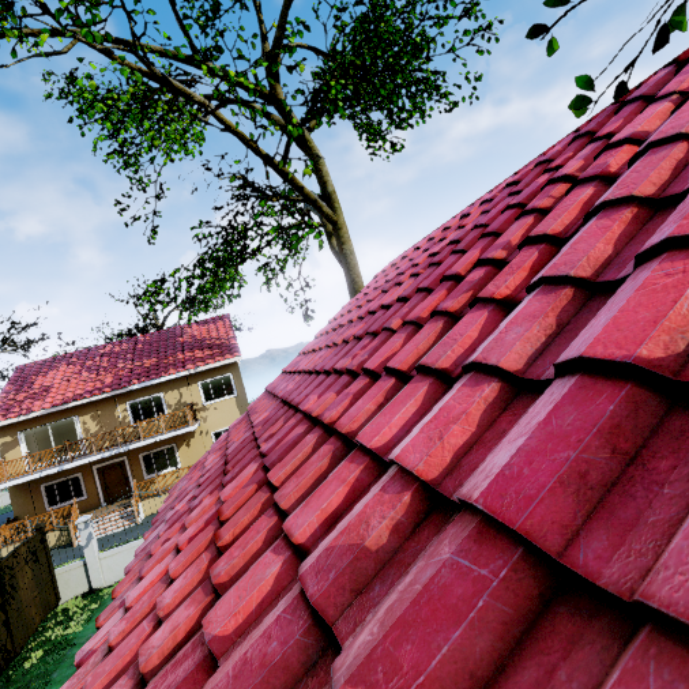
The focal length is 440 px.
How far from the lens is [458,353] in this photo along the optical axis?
211 cm

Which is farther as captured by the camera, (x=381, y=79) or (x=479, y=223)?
(x=381, y=79)

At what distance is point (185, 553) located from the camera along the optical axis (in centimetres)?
324

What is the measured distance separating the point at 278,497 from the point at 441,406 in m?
1.22

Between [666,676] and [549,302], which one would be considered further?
[549,302]

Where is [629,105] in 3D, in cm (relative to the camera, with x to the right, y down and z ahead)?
(216, -182, 325)

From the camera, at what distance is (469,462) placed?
1440 millimetres

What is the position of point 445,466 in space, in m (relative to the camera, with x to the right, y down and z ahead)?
(0.33, 0.40, 1.48)

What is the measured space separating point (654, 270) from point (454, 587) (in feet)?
3.36

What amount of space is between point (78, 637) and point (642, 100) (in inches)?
623

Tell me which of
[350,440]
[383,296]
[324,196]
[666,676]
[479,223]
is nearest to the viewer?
[666,676]

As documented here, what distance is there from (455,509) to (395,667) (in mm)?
521

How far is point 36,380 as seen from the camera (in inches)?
1007

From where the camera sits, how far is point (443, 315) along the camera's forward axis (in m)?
2.74

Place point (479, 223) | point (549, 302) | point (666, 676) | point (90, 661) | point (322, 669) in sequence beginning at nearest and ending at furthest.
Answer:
point (666, 676)
point (322, 669)
point (549, 302)
point (90, 661)
point (479, 223)

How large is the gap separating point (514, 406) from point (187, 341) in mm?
28337

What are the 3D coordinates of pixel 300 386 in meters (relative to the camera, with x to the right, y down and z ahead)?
(-0.56, 0.50, 5.45)

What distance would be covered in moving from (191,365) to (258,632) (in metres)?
25.2

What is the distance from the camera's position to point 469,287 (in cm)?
274

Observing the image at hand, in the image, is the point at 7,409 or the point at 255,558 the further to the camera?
the point at 7,409

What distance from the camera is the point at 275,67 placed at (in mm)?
10915

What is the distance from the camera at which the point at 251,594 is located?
185 centimetres

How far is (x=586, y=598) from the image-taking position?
0.86 meters
